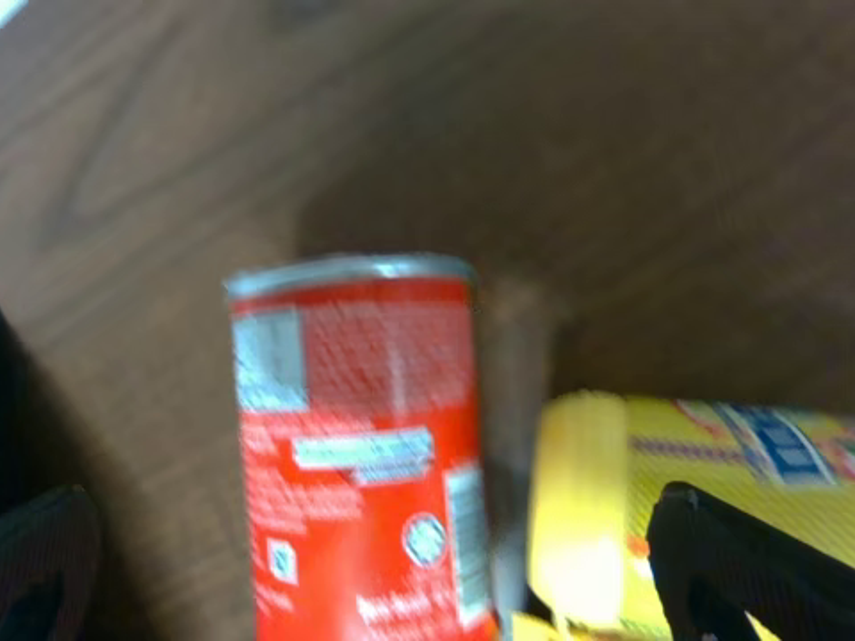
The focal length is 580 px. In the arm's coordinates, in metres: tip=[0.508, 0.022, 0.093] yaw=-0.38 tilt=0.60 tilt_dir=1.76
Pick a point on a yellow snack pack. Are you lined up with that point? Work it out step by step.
Yellow snack pack: pixel (830, 478)
Spot straight below the gripper: (427, 480)
Gap right in the picture ≈ 0.082 m
Gap up in the picture ≈ 0.004 m
Picture right, in the arm's axes = (cos(yaw), sin(yaw)) = (cos(-0.38), sin(-0.38)) = (0.929, -0.371)
Picture up, in the arm's axes = (-sin(yaw), cos(yaw)) = (0.371, 0.929)
Move = gap right × picture right + gap up × picture up = 0.082 × (0.929, -0.371) + 0.004 × (0.371, 0.929) = (0.078, -0.027) m
Target = tip + move = (0.508, 0.022) + (0.078, -0.027) = (0.586, -0.005) m
Distance to move = √(0.078² + (-0.027)²) = 0.083 m
Lined up (within 0.02 m)? 0.083 ≥ 0.02, so no
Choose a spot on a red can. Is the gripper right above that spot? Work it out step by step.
Red can: pixel (353, 323)
Spot straight below the gripper: (427, 480)
Gap right in the picture ≈ -0.014 m
Gap up in the picture ≈ 0.036 m
Picture right, in the arm's axes = (cos(yaw), sin(yaw)) = (cos(-0.38), sin(-0.38)) = (0.929, -0.371)
Picture up, in the arm's axes = (-sin(yaw), cos(yaw)) = (0.371, 0.929)
Move = gap right × picture right + gap up × picture up = -0.014 × (0.929, -0.371) + 0.036 × (0.371, 0.929) = (0.000, 0.039) m
Target = tip + move = (0.508, 0.022) + (0.000, 0.039) = (0.508, 0.061) m
Distance to move = √(0.000² + 0.039²) = 0.039 m
Lined up (within 0.02 m)? 0.039 ≥ 0.02, so no
